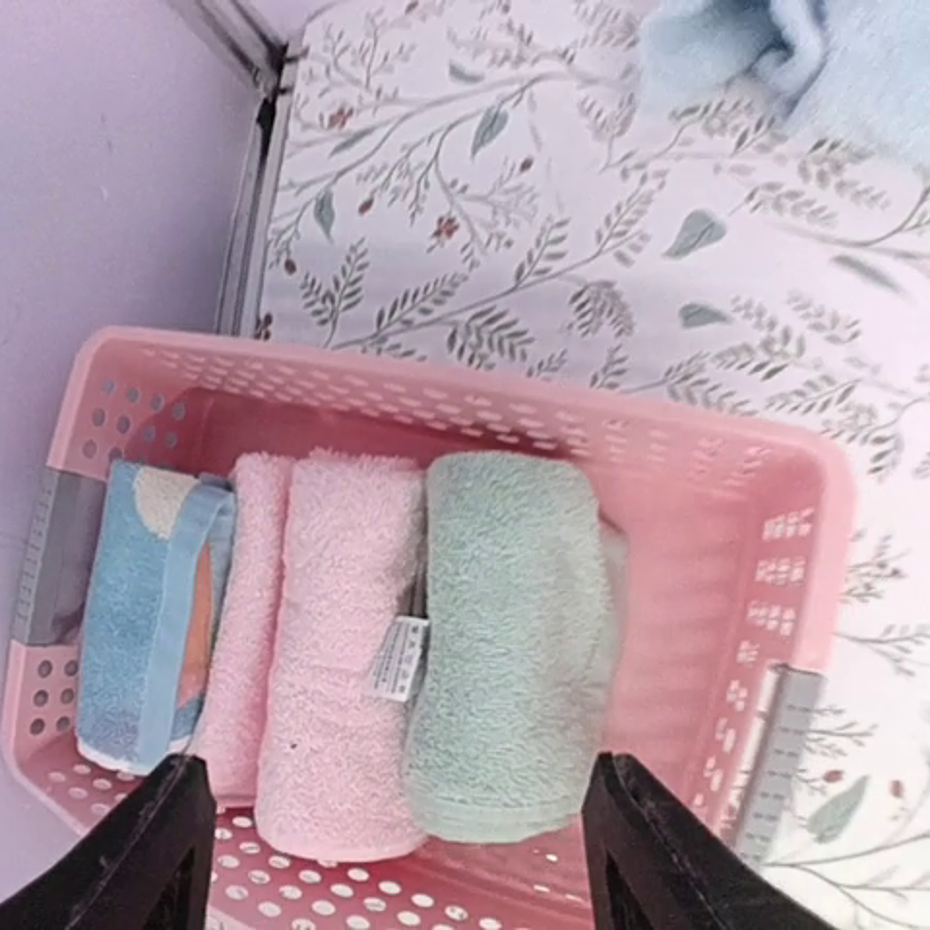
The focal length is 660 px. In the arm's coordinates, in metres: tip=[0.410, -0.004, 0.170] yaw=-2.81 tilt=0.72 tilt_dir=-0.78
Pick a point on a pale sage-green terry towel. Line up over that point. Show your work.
Pale sage-green terry towel: at (508, 712)
Going straight down, the gripper lands at: (534, 677)
Error right in the image ~ -0.008 m
Error up in the image ~ -0.011 m
Image right, in the arm's axes = (cos(yaw), sin(yaw)) = (cos(-2.81), sin(-2.81)) = (-0.946, -0.326)
Image up, in the arm's axes = (-sin(yaw), cos(yaw)) = (0.326, -0.946)
Move = error right * image right + error up * image up = -0.008 * (-0.946, -0.326) + (-0.011) * (0.326, -0.946) = (0.004, 0.013) m
New position = tip + move = (0.410, -0.004) + (0.004, 0.013) = (0.414, 0.009) m
Length of the move = sqrt(0.004**2 + 0.013**2) = 0.014 m
Lined up before moving (within 0.02 m)? 0.014 < 0.02, so yes
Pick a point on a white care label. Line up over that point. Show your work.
White care label: at (400, 657)
Going straight down, the gripper lands at: (534, 677)
Error right in the image ~ -0.048 m
Error up in the image ~ 0.006 m
Image right, in the arm's axes = (cos(yaw), sin(yaw)) = (cos(-2.81), sin(-2.81)) = (-0.946, -0.326)
Image up, in the arm's axes = (-sin(yaw), cos(yaw)) = (0.326, -0.946)
Move = error right * image right + error up * image up = -0.048 * (-0.946, -0.326) + 0.006 * (0.326, -0.946) = (0.047, 0.010) m
New position = tip + move = (0.410, -0.004) + (0.047, 0.010) = (0.457, 0.006) m
Length of the move = sqrt(0.047**2 + 0.010**2) = 0.048 m
Lined up before moving (within 0.02 m)? 0.048 >= 0.02, so no
